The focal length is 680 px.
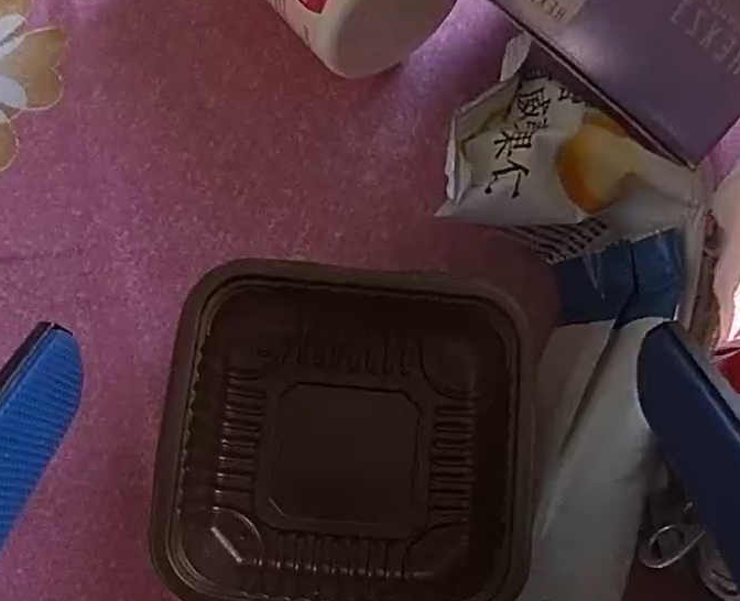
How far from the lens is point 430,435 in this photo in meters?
0.151

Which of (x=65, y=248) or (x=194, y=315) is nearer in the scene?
(x=194, y=315)

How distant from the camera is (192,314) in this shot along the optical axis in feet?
0.420

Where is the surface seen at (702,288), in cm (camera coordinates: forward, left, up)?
(12.8, -6.7, 0.0)

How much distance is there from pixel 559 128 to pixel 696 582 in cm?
10.3

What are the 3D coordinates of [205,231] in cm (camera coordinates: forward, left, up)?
(16.1, 4.0, 1.6)

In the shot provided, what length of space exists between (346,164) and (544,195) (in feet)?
0.186

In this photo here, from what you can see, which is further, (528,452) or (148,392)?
(148,392)

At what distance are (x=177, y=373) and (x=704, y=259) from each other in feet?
0.345

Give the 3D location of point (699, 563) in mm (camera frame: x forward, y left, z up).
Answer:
(124, -68, -59)

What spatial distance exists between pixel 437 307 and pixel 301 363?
0.115ft

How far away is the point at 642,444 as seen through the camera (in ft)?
0.411

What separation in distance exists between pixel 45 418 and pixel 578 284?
0.116m

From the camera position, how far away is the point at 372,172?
0.553 feet

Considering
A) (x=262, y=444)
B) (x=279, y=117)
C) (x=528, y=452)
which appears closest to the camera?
(x=528, y=452)

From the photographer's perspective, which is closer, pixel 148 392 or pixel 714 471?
pixel 714 471

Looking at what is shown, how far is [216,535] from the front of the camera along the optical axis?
0.133 metres

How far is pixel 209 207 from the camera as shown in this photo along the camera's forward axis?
16.2 centimetres

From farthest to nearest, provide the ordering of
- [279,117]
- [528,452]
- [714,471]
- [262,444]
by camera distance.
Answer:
[279,117] → [262,444] → [528,452] → [714,471]

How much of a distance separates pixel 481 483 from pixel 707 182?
80 mm

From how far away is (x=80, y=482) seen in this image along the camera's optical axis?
0.142 metres

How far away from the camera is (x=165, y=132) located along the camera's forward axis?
16.7cm

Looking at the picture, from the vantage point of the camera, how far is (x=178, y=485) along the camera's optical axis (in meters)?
0.120
